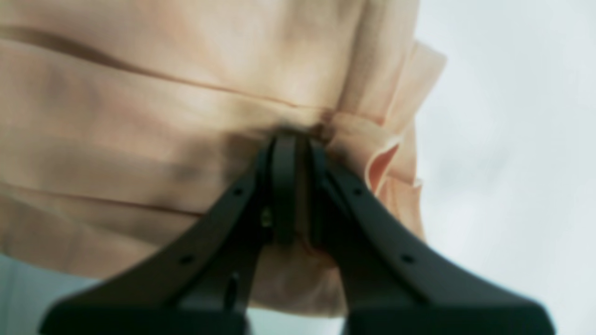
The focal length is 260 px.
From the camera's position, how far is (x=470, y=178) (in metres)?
0.14

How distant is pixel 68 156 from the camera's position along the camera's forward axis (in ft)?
0.33

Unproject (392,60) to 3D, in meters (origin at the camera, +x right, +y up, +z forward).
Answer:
(0.039, 0.044, 0.105)

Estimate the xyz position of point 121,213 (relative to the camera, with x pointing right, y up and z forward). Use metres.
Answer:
(-0.076, -0.020, 0.109)

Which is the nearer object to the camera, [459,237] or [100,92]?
[100,92]

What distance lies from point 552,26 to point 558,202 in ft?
0.32

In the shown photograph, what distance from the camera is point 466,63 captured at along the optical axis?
126 millimetres

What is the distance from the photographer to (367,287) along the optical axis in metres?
0.07

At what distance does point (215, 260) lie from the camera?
59 mm

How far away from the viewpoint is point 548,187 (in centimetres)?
14.2

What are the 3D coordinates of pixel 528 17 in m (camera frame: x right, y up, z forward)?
(0.116, 0.076, 0.126)

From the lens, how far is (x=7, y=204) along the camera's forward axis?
103 millimetres

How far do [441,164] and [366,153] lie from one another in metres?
0.06

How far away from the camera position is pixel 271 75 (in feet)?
0.34

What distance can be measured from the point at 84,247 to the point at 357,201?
115 millimetres

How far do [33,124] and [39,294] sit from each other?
0.08 m

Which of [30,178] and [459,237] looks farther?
[459,237]

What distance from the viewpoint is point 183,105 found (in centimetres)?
10.3

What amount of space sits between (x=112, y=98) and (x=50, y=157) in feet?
0.12

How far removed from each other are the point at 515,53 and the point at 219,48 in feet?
0.47
